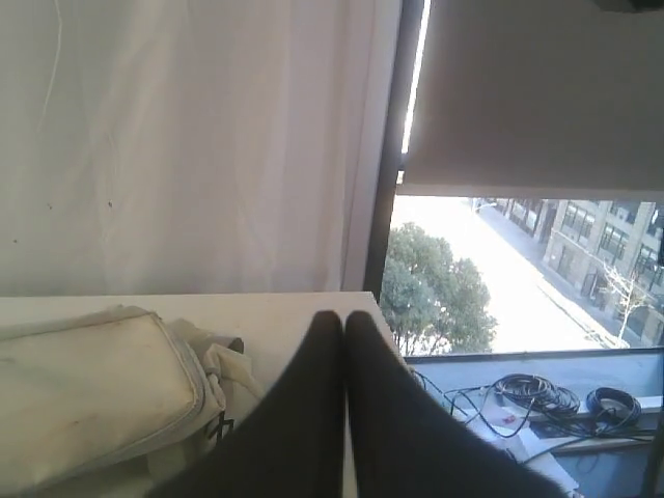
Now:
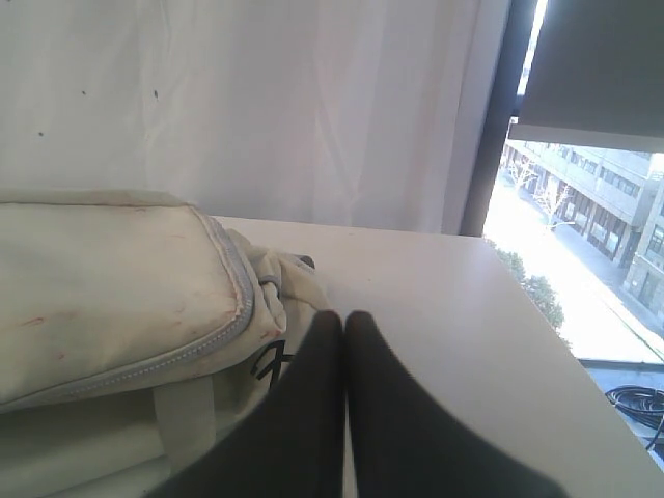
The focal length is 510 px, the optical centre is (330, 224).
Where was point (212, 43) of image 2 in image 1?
[154, 166]
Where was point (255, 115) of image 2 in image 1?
[191, 213]
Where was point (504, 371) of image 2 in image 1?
hidden
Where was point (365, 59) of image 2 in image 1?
[274, 168]
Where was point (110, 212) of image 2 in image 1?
[96, 327]
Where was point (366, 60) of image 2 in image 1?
[275, 169]
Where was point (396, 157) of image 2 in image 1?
[303, 233]
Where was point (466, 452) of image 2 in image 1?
on the gripper
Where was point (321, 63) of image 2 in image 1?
[240, 173]
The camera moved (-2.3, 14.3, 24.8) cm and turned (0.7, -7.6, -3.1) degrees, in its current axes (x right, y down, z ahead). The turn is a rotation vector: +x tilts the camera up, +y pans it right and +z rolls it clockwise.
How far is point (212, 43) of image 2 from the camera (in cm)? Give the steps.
Same point in image 1: (154, 166)
Lens distortion: small
With the camera's turn undone = (154, 166) rotated by (-0.7, 7.6, 3.1) degrees = (230, 167)
Shift in y = 167 - 43 = 124 px
Pixels from centre = 167 - 224 = -57 px
Depth = (focal length * move down - pixels from centre * move ahead) / shift = (510 * 14.3 - (-57) * 24.8) / 124 = (7293 - (-1413.6)) / 124 = 8706.6 / 124 = 70.2 cm
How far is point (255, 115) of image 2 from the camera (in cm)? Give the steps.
Same point in image 1: (191, 213)
Lens distortion: small
With the camera's turn undone = (191, 213) rotated by (-0.7, 7.6, 3.1) degrees = (262, 214)
Shift in y = 214 - 115 = 99 px
Pixels from centre = 214 - 224 = -10 px
Depth = (focal length * move down - pixels from centre * move ahead) / shift = (510 * 14.3 - (-10) * 24.8) / 99 = (7293 - (-248)) / 99 = 7541 / 99 = 76.2 cm
